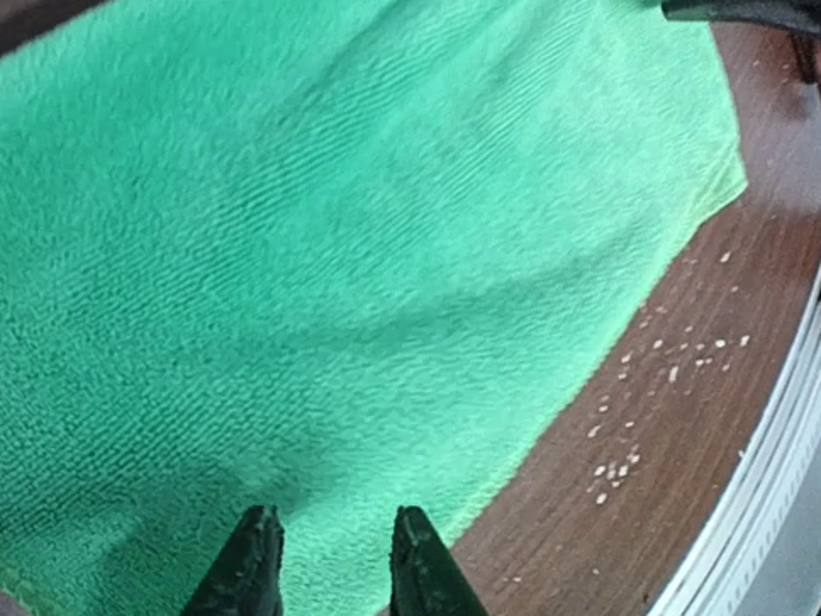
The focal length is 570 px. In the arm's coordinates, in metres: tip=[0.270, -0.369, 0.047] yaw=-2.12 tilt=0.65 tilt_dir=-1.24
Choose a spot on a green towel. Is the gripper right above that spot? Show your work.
Green towel: at (292, 229)
Going straight down, the gripper lands at: (285, 489)
Gap right in the image ≈ 0.002 m
Gap up in the image ≈ 0.056 m
Image right, in the arm's axes = (cos(yaw), sin(yaw)) = (cos(-2.12), sin(-2.12)) = (-0.522, -0.853)
Image up, in the arm's axes = (-sin(yaw), cos(yaw)) = (0.853, -0.522)
Move = gap right × image right + gap up × image up = 0.002 × (-0.522, -0.853) + 0.056 × (0.853, -0.522) = (0.047, -0.031) m
Goal = tip + move = (0.270, -0.369) + (0.047, -0.031) = (0.317, -0.400) m
Length of the move = √(0.047² + (-0.031)²) = 0.056 m
Lined up (within 0.02 m)? 0.056 ≥ 0.02, so no
